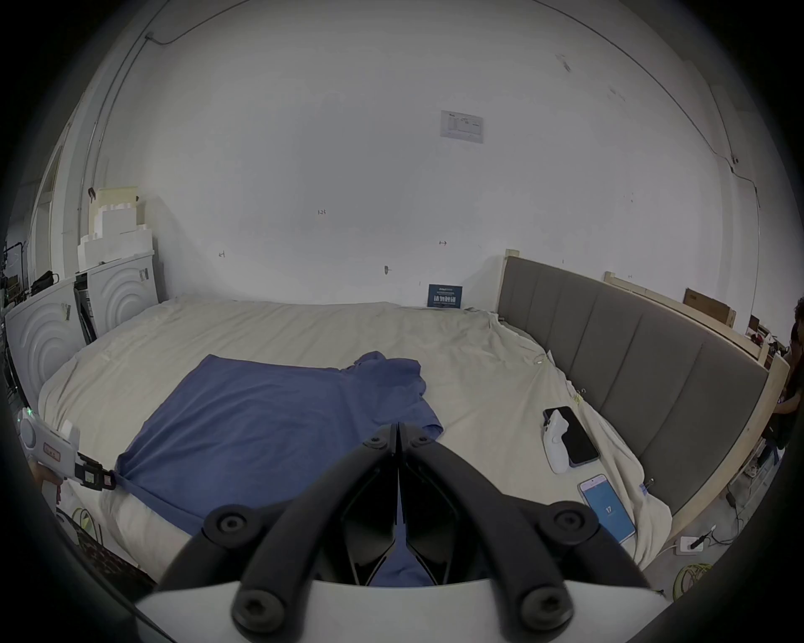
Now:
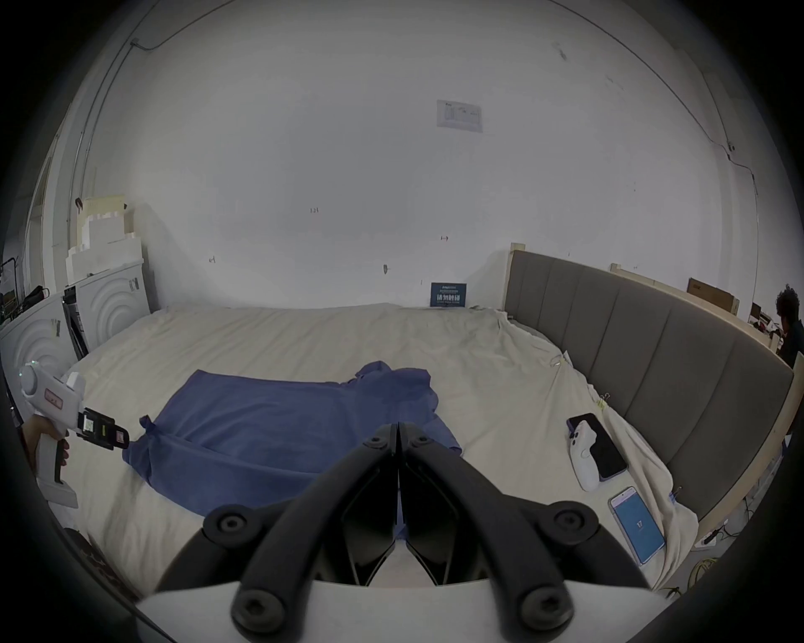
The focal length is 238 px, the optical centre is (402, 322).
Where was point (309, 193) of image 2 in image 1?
[317, 195]
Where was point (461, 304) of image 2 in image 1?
[456, 305]
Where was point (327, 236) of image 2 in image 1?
[332, 237]
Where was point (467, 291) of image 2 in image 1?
[463, 293]
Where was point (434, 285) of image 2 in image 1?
[431, 287]
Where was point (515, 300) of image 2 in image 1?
[506, 303]
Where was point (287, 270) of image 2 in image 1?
[293, 267]
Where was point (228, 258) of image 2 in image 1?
[238, 253]
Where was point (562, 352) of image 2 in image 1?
[545, 351]
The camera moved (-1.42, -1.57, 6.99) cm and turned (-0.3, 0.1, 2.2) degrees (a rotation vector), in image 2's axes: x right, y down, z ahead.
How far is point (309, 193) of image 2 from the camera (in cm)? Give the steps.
In image 1: (317, 195)
Lens distortion: too large to triangulate
Depth: about 94.4 cm
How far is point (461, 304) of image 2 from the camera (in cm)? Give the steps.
In image 1: (456, 305)
Lens distortion: small
Without the rotation = (456, 305) rotated by (0.3, -0.1, -2.2) degrees = (455, 302)
Shift in x = 455 - 461 = -6 px, too small to triangulate
Depth: about 116.4 cm
